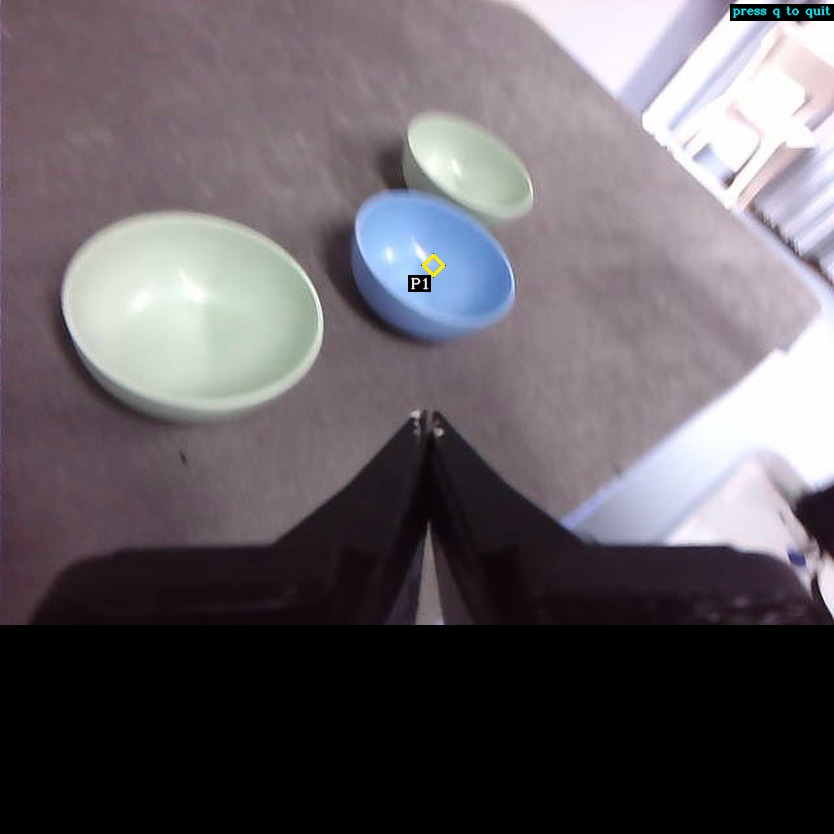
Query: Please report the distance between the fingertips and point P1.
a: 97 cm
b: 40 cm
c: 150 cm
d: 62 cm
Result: b
